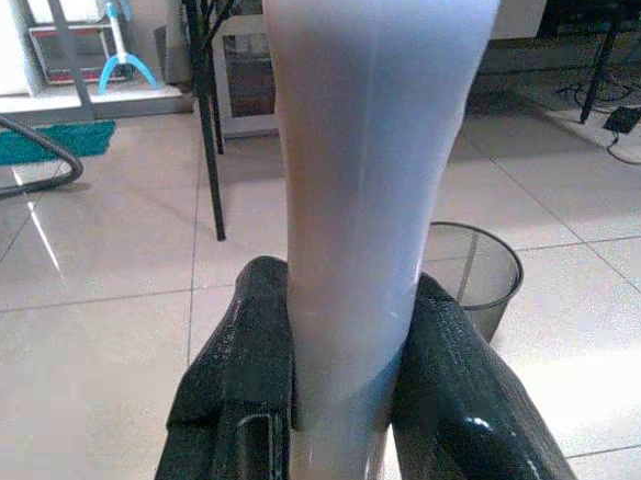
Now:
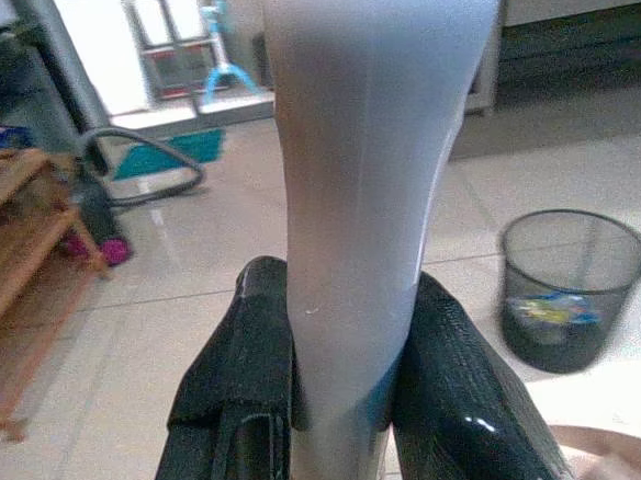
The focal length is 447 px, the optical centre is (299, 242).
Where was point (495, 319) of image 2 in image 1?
hidden
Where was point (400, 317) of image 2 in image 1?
on the gripper
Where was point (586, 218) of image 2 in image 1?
[468, 232]
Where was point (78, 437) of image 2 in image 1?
out of view
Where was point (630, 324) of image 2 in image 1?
[505, 339]
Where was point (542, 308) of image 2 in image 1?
hidden
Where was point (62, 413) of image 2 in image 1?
out of view
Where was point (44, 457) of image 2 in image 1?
out of view
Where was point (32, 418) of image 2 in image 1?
out of view
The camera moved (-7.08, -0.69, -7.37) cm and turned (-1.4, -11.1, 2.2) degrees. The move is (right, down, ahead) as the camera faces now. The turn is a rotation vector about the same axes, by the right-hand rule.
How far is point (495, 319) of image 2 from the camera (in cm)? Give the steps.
Same point in image 1: hidden, so can't triangulate
Estimated depth ~ 96.6 cm
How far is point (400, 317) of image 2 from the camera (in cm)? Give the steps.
Same point in image 1: it moves with the camera, so can't triangulate
Estimated depth ~ 6.5 cm
